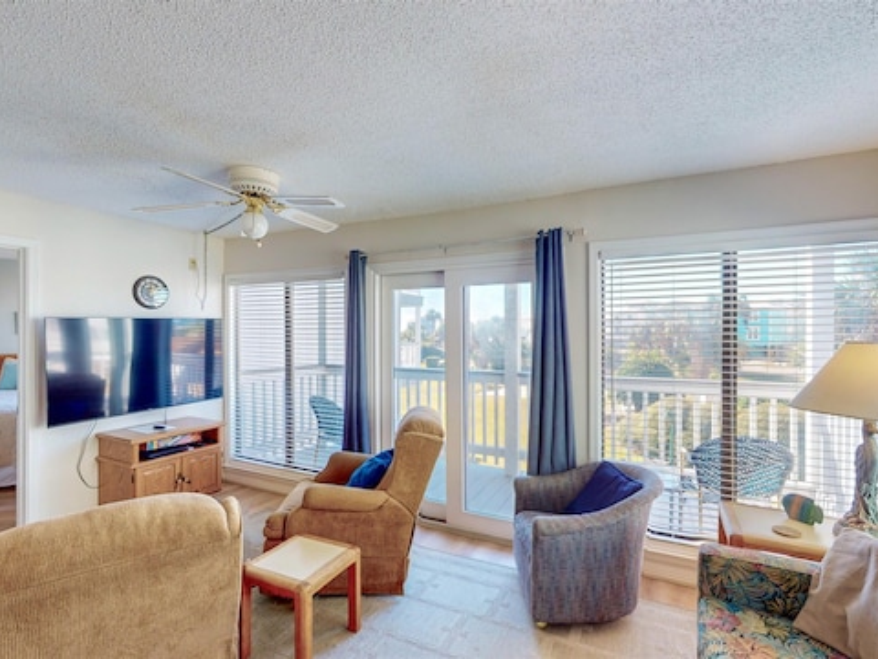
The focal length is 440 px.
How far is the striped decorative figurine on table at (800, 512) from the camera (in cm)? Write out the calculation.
Edges: (781, 504), (824, 516)
Actual span ~ 20.1 cm
Apparent span = sqrt((824 - 781)**2 + (516 - 504)**2) = 45 px
Depth = focal length * actual span / apparent span = 440 * 20.1 / 45 = 196.5 cm
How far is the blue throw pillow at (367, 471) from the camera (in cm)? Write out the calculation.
Edges: (346, 485), (393, 449)
Actual span ~ 35.8 cm
Apparent span = sqrt((393 - 346)**2 + (485 - 449)**2) = 59 px
Depth = focal length * actual span / apparent span = 440 * 35.8 / 59 = 267.0 cm
